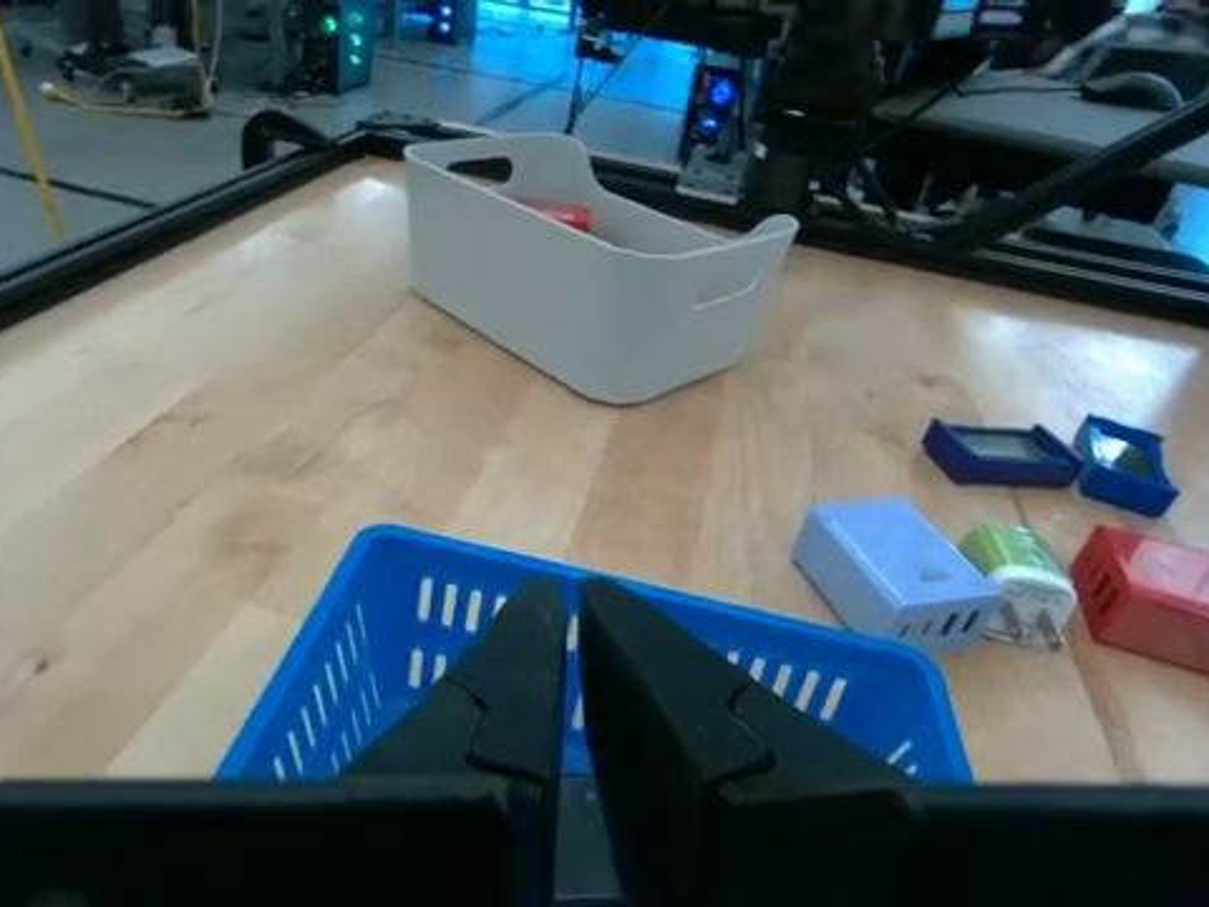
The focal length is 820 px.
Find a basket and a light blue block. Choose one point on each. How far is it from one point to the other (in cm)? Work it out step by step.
Basket: at (623, 303), depth ≈ 37.3 cm
Light blue block: at (885, 568), depth ≈ 29.2 cm
Offset across the image ≈ 13.7 cm
Depth offset = 37.3 − 29.2 = 8.1 cm
Straight-line distance = √(offset across the image² + depth offset²) = √(13.7² + 8.1²) = 15.9 cm
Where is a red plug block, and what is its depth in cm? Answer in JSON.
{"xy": [1182, 605], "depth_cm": 29.5}
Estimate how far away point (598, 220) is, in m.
0.539
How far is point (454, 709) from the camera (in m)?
0.069
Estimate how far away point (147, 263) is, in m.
0.503
